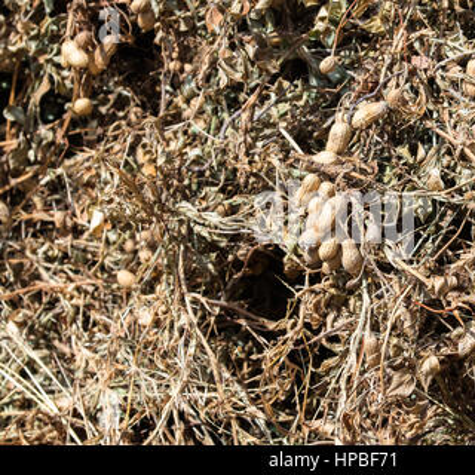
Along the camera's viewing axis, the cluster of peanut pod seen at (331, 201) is one hundred two centimetres out.
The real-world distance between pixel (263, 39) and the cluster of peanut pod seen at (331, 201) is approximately eighteen centimetres.
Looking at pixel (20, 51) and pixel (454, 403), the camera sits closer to pixel (454, 403).
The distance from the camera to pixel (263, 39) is one hundred twelve centimetres.
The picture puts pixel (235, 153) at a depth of one hundred fourteen centimetres.
